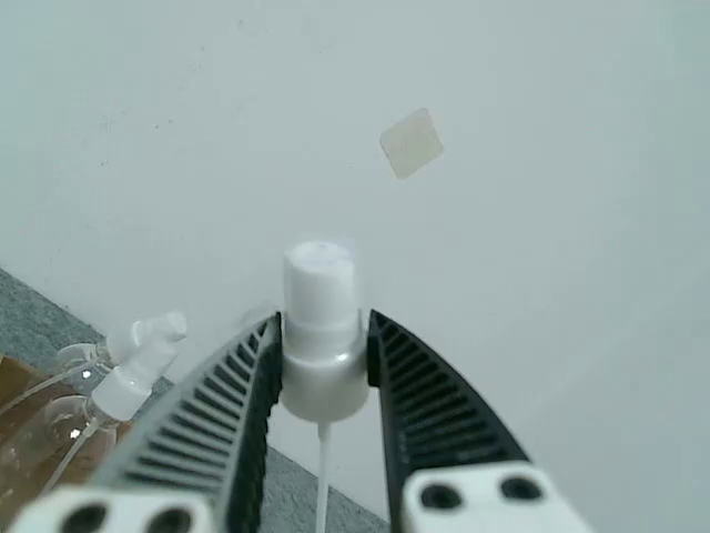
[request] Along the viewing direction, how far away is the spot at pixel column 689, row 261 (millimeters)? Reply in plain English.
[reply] The spot at pixel column 689, row 261 is at a depth of 548 mm.
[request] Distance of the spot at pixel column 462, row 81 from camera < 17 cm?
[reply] No
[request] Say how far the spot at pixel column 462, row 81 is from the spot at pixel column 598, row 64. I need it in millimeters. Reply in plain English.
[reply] The distance separating the spot at pixel column 462, row 81 and the spot at pixel column 598, row 64 is roughly 122 mm.
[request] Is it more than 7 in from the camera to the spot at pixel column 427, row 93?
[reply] Yes
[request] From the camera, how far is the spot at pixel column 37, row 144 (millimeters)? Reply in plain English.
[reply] The spot at pixel column 37, row 144 appears at a camera distance of 376 mm.
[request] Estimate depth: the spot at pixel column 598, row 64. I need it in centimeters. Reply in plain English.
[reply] Seen from the camera, the spot at pixel column 598, row 64 lies at a depth of 43.5 cm.
